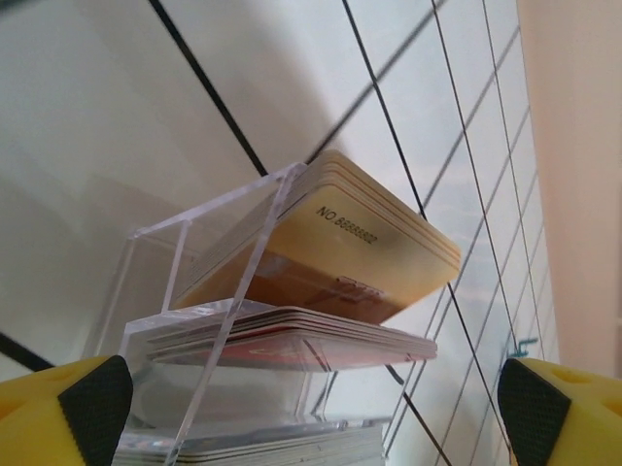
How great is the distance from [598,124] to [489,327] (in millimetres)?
305

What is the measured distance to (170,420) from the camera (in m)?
0.137

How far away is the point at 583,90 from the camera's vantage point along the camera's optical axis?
46.7 cm

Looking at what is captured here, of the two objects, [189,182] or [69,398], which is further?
[189,182]

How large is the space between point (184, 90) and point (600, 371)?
1.048m

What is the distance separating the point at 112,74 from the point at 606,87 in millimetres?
551

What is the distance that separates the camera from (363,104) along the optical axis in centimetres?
21.2

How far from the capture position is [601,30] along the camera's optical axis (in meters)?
0.420

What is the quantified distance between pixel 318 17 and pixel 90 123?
0.392ft

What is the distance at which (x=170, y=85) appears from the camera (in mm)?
128

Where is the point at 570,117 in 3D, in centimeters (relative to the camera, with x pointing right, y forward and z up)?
(34.0, 49.6, 15.3)

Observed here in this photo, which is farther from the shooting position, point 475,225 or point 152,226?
point 475,225

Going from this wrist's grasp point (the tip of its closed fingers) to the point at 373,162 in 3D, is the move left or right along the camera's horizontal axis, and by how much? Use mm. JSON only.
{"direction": "right", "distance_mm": 36}

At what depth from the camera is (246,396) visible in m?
0.164

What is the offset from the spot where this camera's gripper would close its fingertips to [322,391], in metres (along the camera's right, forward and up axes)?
(0.005, 0.110, -0.049)

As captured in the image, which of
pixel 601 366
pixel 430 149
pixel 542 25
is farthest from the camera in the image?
pixel 601 366

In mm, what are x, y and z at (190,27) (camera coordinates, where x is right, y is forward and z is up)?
(-41, 132, 72)

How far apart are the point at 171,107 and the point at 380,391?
21.1 centimetres

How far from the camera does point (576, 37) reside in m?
0.434

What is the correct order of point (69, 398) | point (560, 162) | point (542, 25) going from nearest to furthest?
point (69, 398) → point (542, 25) → point (560, 162)

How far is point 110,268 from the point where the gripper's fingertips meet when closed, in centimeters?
7.2

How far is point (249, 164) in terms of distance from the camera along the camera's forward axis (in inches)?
6.13

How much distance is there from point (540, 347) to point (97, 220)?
73.4cm

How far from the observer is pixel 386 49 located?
0.738ft

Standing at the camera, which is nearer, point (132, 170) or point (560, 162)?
point (132, 170)

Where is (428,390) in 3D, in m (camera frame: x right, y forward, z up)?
(0.096, 0.309, -0.126)

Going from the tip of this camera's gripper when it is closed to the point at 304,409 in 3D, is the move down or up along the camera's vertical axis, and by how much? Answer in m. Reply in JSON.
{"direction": "down", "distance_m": 0.054}
